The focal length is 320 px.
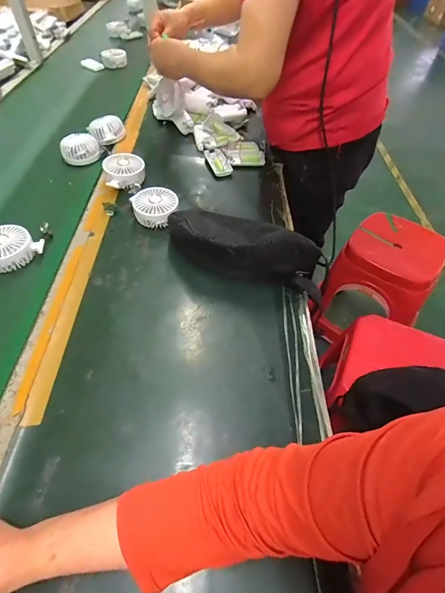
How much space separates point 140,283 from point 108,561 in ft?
1.221

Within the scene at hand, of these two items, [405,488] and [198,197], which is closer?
[405,488]

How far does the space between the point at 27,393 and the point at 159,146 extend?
0.662 m

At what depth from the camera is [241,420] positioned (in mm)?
435

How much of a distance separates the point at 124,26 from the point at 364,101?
124.6 centimetres

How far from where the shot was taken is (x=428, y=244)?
3.309 ft

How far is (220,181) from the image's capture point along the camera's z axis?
2.444 ft

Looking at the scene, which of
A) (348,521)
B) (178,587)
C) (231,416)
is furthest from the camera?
(231,416)

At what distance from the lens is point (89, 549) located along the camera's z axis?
1.008 feet

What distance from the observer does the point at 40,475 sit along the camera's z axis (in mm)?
377

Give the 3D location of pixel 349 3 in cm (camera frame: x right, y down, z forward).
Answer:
(23.3, -53.6, 58.9)

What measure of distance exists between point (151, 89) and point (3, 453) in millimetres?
1037

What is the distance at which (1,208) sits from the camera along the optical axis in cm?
66.5

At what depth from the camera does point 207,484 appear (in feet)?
1.058

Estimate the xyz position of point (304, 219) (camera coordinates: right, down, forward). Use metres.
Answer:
(0.224, -0.209, 0.877)

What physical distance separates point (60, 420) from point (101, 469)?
0.086m

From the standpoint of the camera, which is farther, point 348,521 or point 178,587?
point 178,587

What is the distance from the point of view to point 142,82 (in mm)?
1045

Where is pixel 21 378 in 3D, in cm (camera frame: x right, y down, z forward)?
(-27.6, 11.2, 44.2)

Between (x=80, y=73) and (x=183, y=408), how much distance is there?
1237 mm

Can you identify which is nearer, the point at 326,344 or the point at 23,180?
the point at 23,180

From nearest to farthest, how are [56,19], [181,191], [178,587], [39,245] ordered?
[178,587]
[39,245]
[181,191]
[56,19]

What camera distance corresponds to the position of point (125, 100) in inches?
39.45
